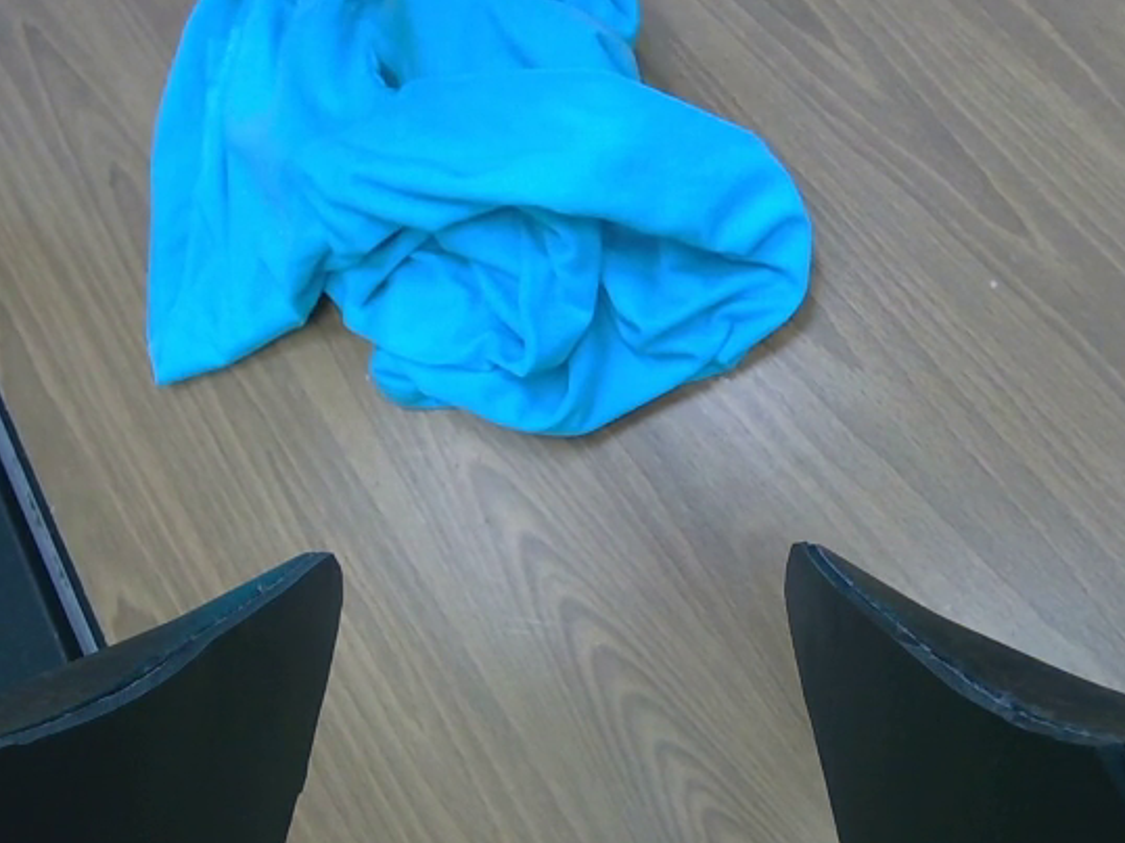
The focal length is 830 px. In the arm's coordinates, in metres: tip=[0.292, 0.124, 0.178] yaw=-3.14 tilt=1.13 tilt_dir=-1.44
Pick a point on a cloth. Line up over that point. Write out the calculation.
Cloth: pixel (425, 141)
Spot straight below the gripper: (691, 616)
Offset right in the image ≈ -0.068 m
Offset up in the image ≈ 0.150 m
Image right, in the arm's axes = (cos(yaw), sin(yaw)) = (cos(-3.14), sin(-3.14)) = (-1.000, -0.002)
Image up, in the arm's axes = (-sin(yaw), cos(yaw)) = (0.002, -1.000)
Move = offset right × image right + offset up × image up = -0.068 × (-1.000, -0.002) + 0.150 × (0.002, -1.000) = (0.068, -0.150) m
New position = tip + move = (0.292, 0.124) + (0.068, -0.150) = (0.360, -0.026) m
Length of the move = √(0.068² + (-0.150)²) = 0.165 m
Lined up before moving (within 0.02 m)? 0.165 ≥ 0.02, so no
